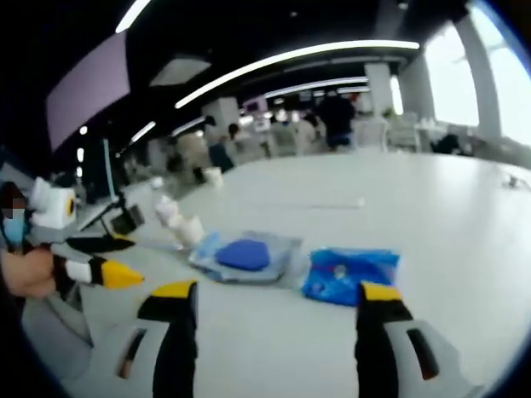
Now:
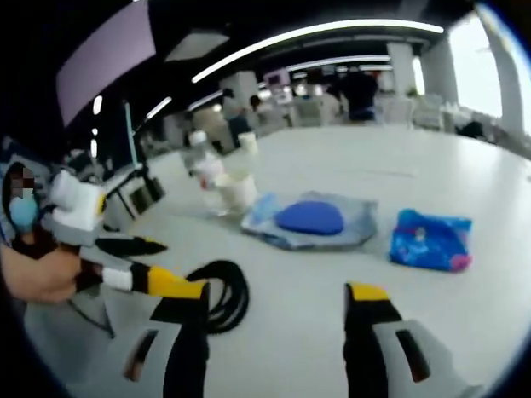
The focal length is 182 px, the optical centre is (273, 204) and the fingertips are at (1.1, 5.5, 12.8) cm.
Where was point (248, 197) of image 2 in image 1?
[195, 235]
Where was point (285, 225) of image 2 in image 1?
[221, 261]
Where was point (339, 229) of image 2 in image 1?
[264, 265]
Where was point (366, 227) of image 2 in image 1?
[283, 264]
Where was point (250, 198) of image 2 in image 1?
[197, 236]
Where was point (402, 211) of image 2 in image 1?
[315, 252]
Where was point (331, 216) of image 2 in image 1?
[259, 254]
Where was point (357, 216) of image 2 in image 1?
[282, 253]
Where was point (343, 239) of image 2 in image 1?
[264, 274]
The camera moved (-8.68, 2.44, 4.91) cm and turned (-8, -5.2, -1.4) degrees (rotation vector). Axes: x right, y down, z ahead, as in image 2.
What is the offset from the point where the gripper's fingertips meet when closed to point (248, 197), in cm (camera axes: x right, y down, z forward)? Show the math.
Same point in image 1: (195, 235)
Lens distortion: too large to triangulate
Estimated depth ≈ 31.5 cm
Right of the camera = (x - centre x) × depth / focal length = (248 - 273) × 31.5 / 182 = -4.3 cm
Down from the camera = (y - centre y) × depth / focal length = (197 - 204) × 31.5 / 182 = -1.2 cm
From the fingertips = (right, down, depth) - fingertips = (-4.3, -1.2, 31.5) - (1.1, 5.5, 12.8) = (-5.4, -6.7, 18.7) cm
Between the fingers? no
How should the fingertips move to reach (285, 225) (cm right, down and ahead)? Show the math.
Same point in image 1: (221, 261)
Lens distortion: too large to triangulate
Estimated depth ≈ 28.2 cm
Right of the camera = (x - centre x) × depth / focal length = (285 - 273) × 28.2 / 182 = 1.9 cm
Down from the camera = (y - centre y) × depth / focal length = (225 - 204) × 28.2 / 182 = 3.3 cm
From the fingertips = (right, down, depth) - fingertips = (1.9, 3.3, 28.2) - (1.1, 5.5, 12.8) = (0.8, -2.2, 15.4) cm
Between the fingers? no
